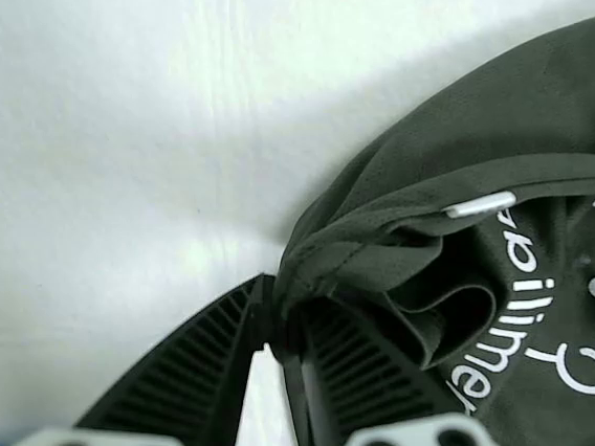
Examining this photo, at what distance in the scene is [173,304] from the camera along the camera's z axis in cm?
19.8

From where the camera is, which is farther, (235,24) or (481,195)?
(235,24)

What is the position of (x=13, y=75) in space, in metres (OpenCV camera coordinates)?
(-0.111, -0.057, 0.187)

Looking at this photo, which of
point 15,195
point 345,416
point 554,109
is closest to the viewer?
point 345,416

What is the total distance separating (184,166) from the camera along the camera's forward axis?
0.19 m

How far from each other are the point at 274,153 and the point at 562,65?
10.4 centimetres

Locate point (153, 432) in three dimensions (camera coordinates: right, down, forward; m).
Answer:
(-0.024, 0.035, 0.080)

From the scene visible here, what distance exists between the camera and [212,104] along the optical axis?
0.596 ft

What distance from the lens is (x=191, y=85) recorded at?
0.594 feet

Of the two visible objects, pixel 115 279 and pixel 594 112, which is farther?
pixel 115 279

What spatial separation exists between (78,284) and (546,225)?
0.604 ft

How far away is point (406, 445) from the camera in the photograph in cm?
7.3

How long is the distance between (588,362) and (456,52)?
126 mm

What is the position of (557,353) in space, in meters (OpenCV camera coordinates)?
(0.099, 0.049, 0.178)

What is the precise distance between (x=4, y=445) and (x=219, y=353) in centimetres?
18.0

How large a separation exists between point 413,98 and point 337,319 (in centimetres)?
9.8

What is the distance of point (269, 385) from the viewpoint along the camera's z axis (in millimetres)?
201

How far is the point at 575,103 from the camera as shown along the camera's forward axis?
159mm

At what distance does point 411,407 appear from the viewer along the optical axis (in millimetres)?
85

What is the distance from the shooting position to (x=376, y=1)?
17.0 cm

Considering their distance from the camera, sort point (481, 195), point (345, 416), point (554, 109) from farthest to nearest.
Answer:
point (554, 109), point (481, 195), point (345, 416)

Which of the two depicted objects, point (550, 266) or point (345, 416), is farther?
point (550, 266)

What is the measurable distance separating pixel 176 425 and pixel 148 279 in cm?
12.2
